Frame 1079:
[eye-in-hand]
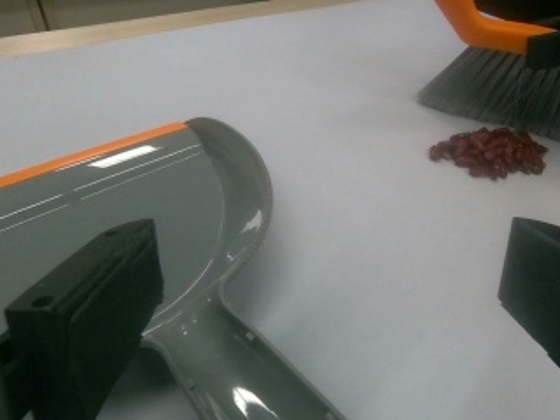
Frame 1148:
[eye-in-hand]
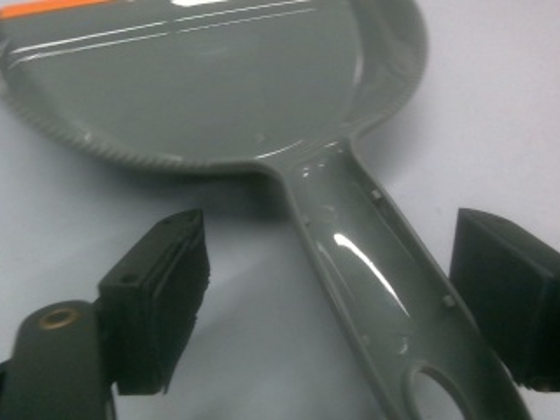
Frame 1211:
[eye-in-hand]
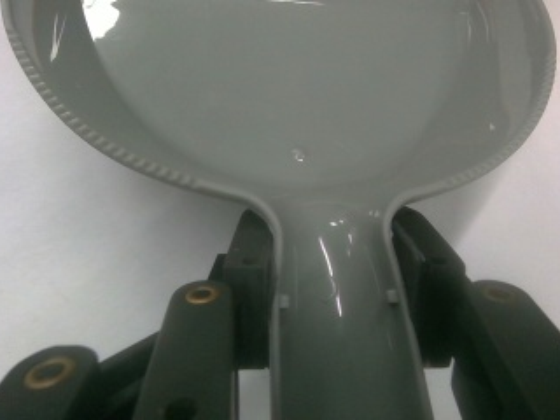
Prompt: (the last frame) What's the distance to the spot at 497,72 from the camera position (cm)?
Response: 13.2 cm from the camera.

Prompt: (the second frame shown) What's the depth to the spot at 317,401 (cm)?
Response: 11.1 cm, roughly.

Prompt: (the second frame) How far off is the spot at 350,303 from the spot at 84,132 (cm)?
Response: 12.3 cm

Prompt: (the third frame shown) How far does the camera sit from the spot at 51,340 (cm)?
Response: Close to 14.2 cm.

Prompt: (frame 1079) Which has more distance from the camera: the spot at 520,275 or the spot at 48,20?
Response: The spot at 48,20, by depth.

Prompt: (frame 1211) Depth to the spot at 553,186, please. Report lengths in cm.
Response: The camera is 18.8 cm from the spot at 553,186.

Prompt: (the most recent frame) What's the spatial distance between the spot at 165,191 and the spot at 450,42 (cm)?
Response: Close to 13.0 cm.

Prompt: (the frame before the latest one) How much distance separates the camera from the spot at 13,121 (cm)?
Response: Approximately 15.5 cm.

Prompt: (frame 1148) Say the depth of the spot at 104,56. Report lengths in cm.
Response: Maybe 17.4 cm.

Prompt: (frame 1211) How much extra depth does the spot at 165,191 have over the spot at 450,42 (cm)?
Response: That's about 2.5 cm.

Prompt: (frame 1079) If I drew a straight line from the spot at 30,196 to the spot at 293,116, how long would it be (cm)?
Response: Looks like 17.9 cm.

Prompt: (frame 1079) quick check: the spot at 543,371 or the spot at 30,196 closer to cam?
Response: The spot at 543,371 is nearer.

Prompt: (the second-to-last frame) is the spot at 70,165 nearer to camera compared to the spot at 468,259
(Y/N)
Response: N

